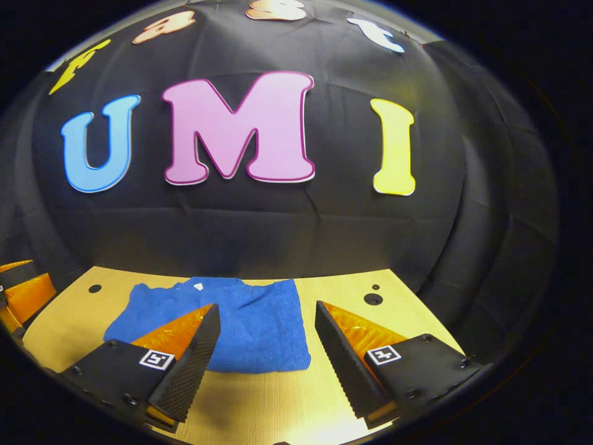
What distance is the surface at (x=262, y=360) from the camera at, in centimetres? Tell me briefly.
The surface at (x=262, y=360) is at a depth of 26 centimetres.
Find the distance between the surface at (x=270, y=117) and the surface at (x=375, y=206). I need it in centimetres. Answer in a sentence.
The actual distance between the surface at (x=270, y=117) and the surface at (x=375, y=206) is close to 37 centimetres.
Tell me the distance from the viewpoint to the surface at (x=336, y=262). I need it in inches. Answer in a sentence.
The estimated depth of the surface at (x=336, y=262) from the camera is 22 inches.
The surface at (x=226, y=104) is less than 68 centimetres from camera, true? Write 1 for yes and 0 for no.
1
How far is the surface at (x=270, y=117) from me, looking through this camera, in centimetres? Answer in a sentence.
The distance from the camera to the surface at (x=270, y=117) is 38 centimetres.
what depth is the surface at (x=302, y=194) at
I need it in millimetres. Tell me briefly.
The depth of the surface at (x=302, y=194) is 464 millimetres.
